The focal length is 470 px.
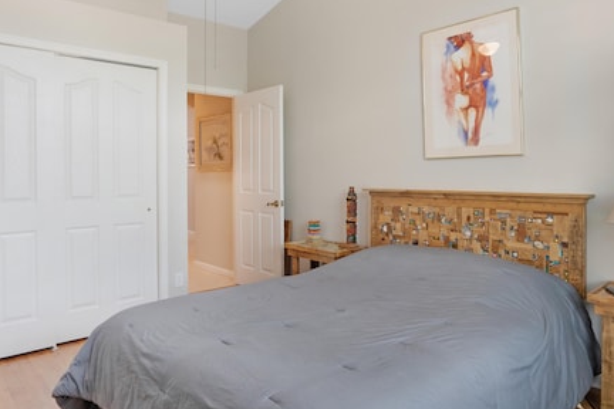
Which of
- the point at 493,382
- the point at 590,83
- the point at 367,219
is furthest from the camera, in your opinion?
the point at 367,219

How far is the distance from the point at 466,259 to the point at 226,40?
11.6 feet

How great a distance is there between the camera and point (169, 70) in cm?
392

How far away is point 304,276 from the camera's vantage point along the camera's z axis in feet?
9.31

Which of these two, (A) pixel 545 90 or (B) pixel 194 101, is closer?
(A) pixel 545 90

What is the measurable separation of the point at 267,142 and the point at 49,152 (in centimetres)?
184

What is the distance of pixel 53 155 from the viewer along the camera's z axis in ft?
11.2

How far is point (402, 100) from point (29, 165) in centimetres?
268

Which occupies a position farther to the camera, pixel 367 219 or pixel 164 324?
pixel 367 219

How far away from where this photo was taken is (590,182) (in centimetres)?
257

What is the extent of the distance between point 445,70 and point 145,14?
8.77 feet

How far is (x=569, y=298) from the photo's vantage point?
2.44 metres

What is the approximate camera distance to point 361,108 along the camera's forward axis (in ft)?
12.7

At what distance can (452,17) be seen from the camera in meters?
3.16

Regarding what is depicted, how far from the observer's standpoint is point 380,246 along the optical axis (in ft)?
11.2

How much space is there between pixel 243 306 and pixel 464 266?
122cm

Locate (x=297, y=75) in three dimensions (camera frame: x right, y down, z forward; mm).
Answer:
(-82, -1241, 4490)

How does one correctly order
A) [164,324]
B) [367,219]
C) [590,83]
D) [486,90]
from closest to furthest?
1. [164,324]
2. [590,83]
3. [486,90]
4. [367,219]

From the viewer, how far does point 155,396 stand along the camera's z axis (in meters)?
1.68

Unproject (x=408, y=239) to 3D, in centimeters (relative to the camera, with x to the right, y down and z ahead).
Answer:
(75, 25, 341)

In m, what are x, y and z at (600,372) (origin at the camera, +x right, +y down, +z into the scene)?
(1.57, 0.90, 2.46)

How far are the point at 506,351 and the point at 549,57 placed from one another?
1839 mm

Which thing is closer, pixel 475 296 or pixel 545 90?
pixel 475 296
